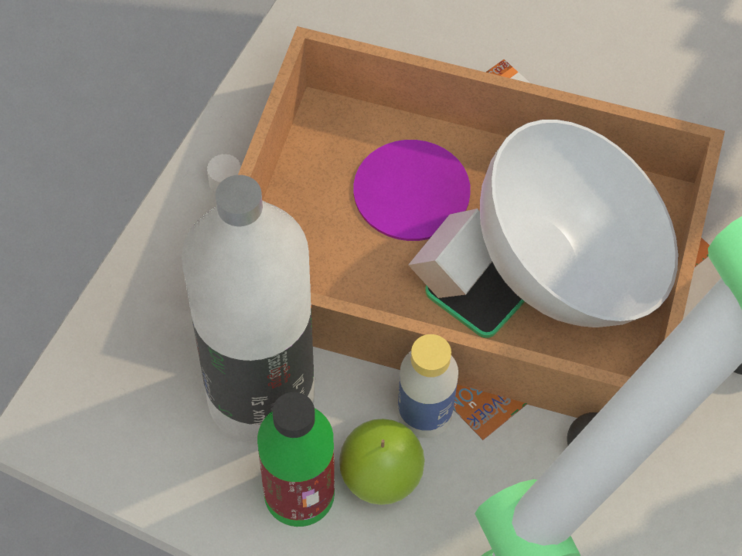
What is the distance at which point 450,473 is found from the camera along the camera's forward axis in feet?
4.186

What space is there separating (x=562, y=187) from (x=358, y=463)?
1.023 feet

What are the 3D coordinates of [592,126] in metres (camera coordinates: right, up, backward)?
(0.192, 0.131, -1.380)

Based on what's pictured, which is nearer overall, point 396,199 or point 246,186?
point 246,186

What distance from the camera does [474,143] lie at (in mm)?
1426

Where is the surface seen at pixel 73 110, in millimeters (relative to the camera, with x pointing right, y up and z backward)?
(-440, 248, -2360)

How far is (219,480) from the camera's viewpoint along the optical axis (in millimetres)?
1270

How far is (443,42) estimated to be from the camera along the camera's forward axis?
1484 millimetres

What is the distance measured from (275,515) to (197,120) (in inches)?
15.27

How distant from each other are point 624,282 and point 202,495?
1.286 ft

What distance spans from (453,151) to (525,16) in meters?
0.170

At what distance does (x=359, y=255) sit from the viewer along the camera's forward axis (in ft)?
4.491

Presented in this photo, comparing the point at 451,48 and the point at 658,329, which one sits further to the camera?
the point at 451,48

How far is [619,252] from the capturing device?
1.351 metres

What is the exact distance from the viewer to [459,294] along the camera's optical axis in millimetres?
1309

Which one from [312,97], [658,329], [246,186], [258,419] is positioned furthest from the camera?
[312,97]

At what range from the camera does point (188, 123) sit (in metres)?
2.352
